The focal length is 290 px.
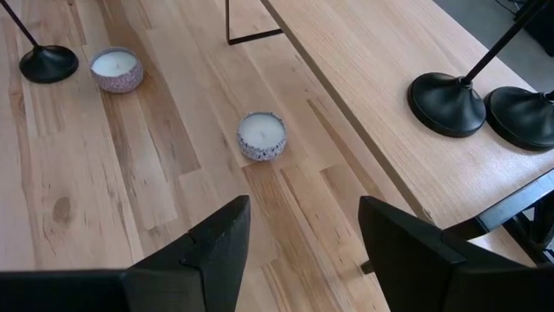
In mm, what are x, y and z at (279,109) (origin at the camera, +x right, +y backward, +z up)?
(4, -419, 68)

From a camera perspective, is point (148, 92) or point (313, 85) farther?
point (313, 85)

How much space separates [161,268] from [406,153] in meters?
0.208

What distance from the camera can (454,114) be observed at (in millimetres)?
232

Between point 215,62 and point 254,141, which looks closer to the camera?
point 254,141

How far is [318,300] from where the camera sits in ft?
0.976

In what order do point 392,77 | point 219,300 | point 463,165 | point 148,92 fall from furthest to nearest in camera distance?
point 148,92
point 392,77
point 463,165
point 219,300

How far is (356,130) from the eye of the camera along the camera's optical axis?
0.783 ft

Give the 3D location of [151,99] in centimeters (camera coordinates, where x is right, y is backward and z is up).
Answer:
(-17.7, -40.4, 8.0)

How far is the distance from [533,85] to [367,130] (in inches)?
90.61

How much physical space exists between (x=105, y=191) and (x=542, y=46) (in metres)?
2.883

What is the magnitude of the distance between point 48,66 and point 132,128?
0.153 m

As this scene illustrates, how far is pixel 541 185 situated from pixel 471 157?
5.2 centimetres

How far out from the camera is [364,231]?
0.099 m

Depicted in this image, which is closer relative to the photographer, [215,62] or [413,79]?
[413,79]

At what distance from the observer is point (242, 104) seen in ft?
1.367

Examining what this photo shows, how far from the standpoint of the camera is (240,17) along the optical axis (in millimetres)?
517

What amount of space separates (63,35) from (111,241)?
349 mm

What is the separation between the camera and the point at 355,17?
1.002 feet

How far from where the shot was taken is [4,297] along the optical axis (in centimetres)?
3.5

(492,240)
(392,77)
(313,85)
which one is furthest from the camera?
(313,85)

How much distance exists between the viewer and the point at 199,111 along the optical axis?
1.318 feet

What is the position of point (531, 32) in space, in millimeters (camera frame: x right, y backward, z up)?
(1926, -2102, 937)
